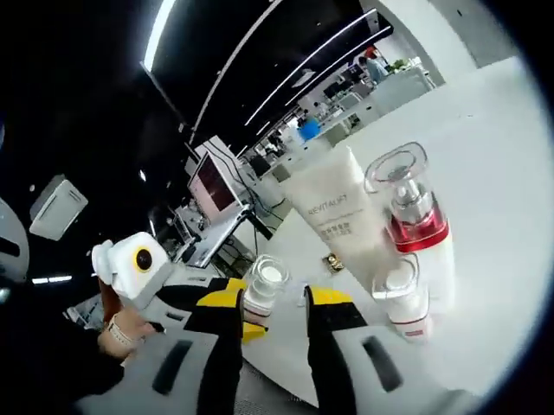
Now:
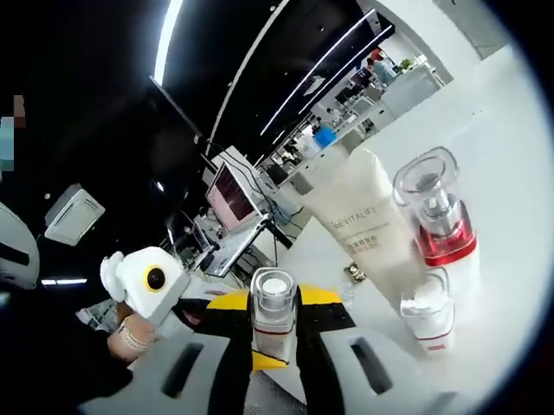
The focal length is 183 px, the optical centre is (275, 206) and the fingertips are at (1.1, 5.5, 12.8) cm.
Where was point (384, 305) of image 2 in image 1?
[360, 291]
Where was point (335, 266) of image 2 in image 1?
[313, 256]
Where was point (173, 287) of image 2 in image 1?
[158, 272]
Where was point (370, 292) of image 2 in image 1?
[348, 281]
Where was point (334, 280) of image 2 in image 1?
[313, 270]
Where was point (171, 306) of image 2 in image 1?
[156, 291]
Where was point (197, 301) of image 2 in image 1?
[181, 287]
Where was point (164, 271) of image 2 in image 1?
[151, 254]
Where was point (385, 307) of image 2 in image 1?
[361, 292]
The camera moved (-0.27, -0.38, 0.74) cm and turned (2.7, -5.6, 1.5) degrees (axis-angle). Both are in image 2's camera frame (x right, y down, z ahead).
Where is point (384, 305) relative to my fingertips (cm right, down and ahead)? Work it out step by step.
In image 1: (360, 291)
Lens distortion: too large to triangulate
Depth by eye ≈ 17.7 cm
Right of the camera ≈ 14.0 cm
Down from the camera ≈ 12.7 cm
Offset = (right, down, depth) - fingertips = (14.0, 12.7, 17.7) - (1.1, 5.5, 12.8) = (12.9, 7.2, 4.9) cm
Between the fingers? no
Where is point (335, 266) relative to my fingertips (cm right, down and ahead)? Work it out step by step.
In image 1: (313, 256)
Lens distortion: small
Without the rotation = (313, 256) rotated by (-2.7, 5.6, -1.5) degrees = (334, 266)
Shift in x = 334 - 335 = -1 px, too small to triangulate
Depth by eye ≈ 33.7 cm
Right of the camera ≈ 12.0 cm
Down from the camera ≈ 12.0 cm
Offset = (right, down, depth) - fingertips = (12.0, 12.0, 33.7) - (1.1, 5.5, 12.8) = (10.9, 6.5, 20.9) cm
Between the fingers? no
